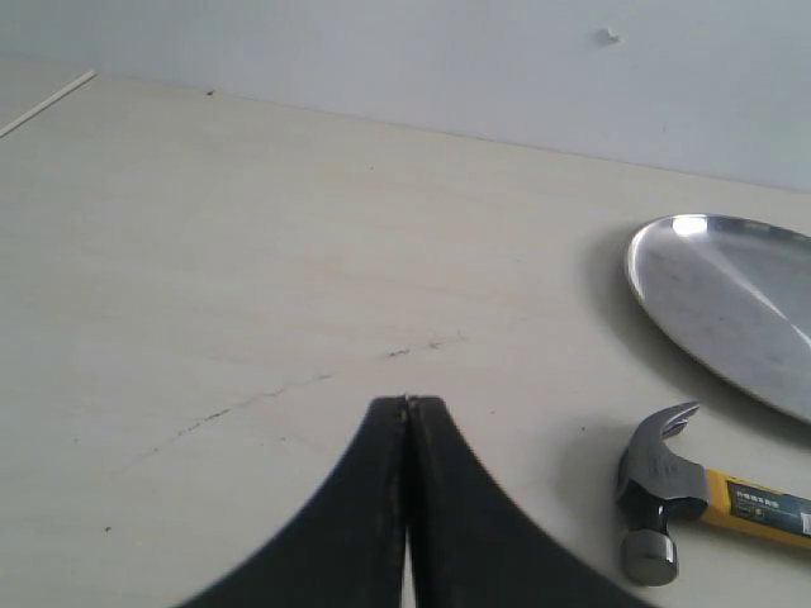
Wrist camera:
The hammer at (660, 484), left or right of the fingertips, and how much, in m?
0.120 m right.
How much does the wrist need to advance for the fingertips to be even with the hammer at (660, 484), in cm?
Around 14.2 cm.
